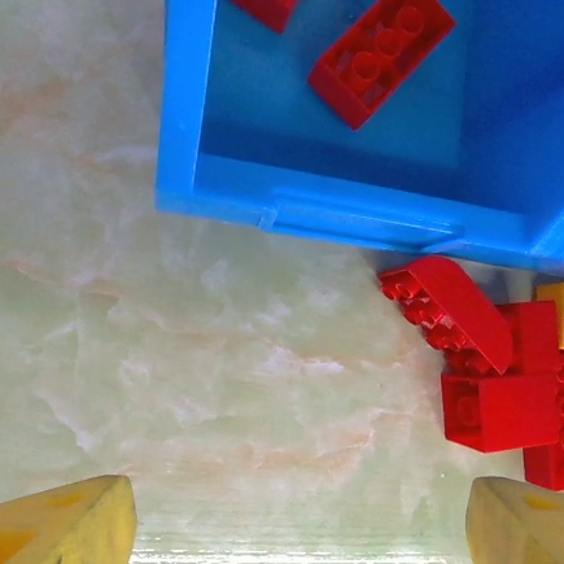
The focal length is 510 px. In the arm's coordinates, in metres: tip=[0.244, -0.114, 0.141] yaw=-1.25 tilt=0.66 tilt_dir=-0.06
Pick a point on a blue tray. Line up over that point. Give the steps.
Blue tray: at (543, 122)
Where the gripper would land: (219, 406)
Error right in the image ~ 0.118 m
Error up in the image ~ 0.115 m
Image right, in the arm's axes = (cos(yaw), sin(yaw)) = (cos(-1.25), sin(-1.25)) = (0.315, -0.949)
Image up, in the arm's axes = (-sin(yaw), cos(yaw)) = (0.949, 0.315)
Move = error right * image right + error up * image up = 0.118 * (0.315, -0.949) + 0.115 * (0.949, 0.315) = (0.146, -0.076) m
Target = tip + move = (0.244, -0.114) + (0.146, -0.076) = (0.390, -0.190) m
Length of the move = sqrt(0.146**2 + (-0.076)**2) = 0.165 m
Lined up already (within 0.02 m)? 0.165 >= 0.02, so no
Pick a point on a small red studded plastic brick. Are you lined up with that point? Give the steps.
Small red studded plastic brick: at (442, 301)
Where the gripper would land: (219, 406)
Error right in the image ~ 0.089 m
Error up in the image ~ 0.045 m
Image right, in the arm's axes = (cos(yaw), sin(yaw)) = (cos(-1.25), sin(-1.25)) = (0.315, -0.949)
Image up, in the arm's axes = (-sin(yaw), cos(yaw)) = (0.949, 0.315)
Move = error right * image right + error up * image up = 0.089 * (0.315, -0.949) + 0.045 * (0.949, 0.315) = (0.071, -0.070) m
Target = tip + move = (0.244, -0.114) + (0.071, -0.070) = (0.315, -0.184) m
Length of the move = sqrt(0.071**2 + (-0.070)**2) = 0.100 m
Lined up (within 0.02 m)? 0.100 >= 0.02, so no
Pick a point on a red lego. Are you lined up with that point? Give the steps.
Red lego: at (362, 70)
Where the gripper would land: (219, 406)
Error right in the image ~ 0.056 m
Error up in the image ~ 0.146 m
Image right, in the arm's axes = (cos(yaw), sin(yaw)) = (cos(-1.25), sin(-1.25)) = (0.315, -0.949)
Image up, in the arm's axes = (-sin(yaw), cos(yaw)) = (0.949, 0.315)
Move = error right * image right + error up * image up = 0.056 * (0.315, -0.949) + 0.146 * (0.949, 0.315) = (0.156, -0.007) m
Target = tip + move = (0.244, -0.114) + (0.156, -0.007) = (0.400, -0.121) m
Length of the move = sqrt(0.156**2 + (-0.007)**2) = 0.156 m
Lined up (within 0.02 m)? 0.156 >= 0.02, so no
